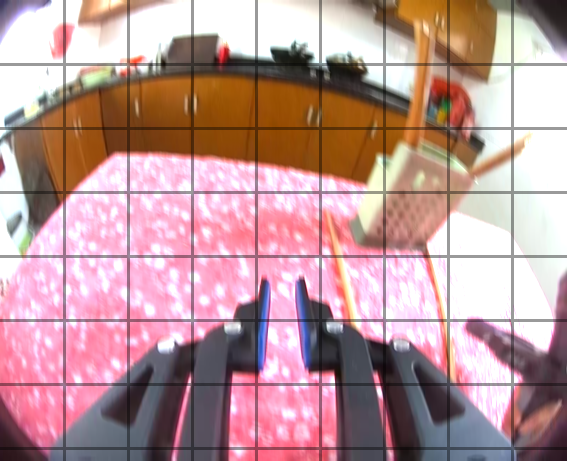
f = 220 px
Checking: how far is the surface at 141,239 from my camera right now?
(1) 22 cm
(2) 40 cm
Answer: (1)
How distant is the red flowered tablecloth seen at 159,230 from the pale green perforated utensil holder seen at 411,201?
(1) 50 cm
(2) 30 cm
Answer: (2)
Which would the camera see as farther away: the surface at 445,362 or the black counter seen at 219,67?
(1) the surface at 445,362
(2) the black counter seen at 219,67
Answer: (2)
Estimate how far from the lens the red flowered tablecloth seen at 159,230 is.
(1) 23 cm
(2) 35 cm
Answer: (1)
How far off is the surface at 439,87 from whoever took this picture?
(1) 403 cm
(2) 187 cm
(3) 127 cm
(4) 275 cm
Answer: (3)
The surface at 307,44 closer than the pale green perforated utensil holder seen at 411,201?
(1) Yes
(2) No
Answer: (2)
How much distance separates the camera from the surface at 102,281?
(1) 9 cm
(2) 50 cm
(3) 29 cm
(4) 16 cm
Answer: (4)
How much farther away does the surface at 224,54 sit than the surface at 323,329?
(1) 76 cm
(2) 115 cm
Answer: (2)
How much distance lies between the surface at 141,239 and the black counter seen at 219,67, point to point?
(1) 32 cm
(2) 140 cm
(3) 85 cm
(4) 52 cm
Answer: (2)
